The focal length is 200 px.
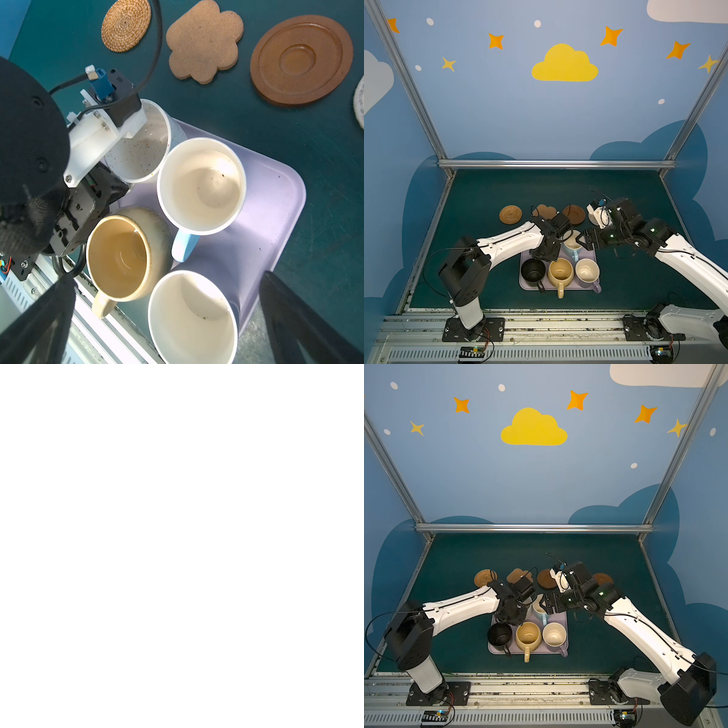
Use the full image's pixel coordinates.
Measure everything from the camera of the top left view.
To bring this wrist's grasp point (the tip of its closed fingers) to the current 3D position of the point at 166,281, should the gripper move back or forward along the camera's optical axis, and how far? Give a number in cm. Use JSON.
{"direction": "forward", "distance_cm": 11.9}

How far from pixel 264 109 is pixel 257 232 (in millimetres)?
150

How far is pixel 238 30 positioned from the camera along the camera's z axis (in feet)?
0.954

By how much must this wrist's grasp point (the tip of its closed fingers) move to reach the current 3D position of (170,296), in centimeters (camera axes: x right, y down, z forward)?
(-0.4, 7.6, 14.1)

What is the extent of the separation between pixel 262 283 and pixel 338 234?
0.202 m

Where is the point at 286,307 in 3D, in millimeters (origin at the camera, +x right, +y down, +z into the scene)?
(37, 42, 81)

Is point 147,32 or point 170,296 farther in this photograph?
point 147,32

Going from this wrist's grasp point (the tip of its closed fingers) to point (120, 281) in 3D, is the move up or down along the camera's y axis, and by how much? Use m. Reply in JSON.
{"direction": "down", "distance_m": 0.068}

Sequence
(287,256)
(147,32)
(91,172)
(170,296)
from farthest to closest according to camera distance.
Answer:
(147,32) > (287,256) > (170,296) > (91,172)

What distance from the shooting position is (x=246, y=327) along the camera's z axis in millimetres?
269

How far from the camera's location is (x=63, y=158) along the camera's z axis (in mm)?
86

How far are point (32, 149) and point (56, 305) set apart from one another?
0.192 feet

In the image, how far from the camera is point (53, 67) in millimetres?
410

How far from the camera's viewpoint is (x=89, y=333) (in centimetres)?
33.3

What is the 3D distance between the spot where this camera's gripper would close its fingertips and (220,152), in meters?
0.141

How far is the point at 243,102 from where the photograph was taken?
28.8 cm

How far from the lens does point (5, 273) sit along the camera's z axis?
39.7 cm

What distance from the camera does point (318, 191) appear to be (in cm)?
25.7

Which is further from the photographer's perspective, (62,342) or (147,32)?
(147,32)

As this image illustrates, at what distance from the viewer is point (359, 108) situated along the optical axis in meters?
0.243

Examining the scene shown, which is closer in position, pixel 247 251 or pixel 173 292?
pixel 173 292

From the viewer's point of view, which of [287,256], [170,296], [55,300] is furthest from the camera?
[287,256]

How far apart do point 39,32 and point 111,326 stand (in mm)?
602

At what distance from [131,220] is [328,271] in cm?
22.4

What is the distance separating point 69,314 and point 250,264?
8.93 inches

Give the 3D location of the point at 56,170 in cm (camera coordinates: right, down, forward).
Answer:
(-5.5, -0.5, 8.4)

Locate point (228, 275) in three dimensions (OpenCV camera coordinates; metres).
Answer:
(0.058, 0.109, 0.273)
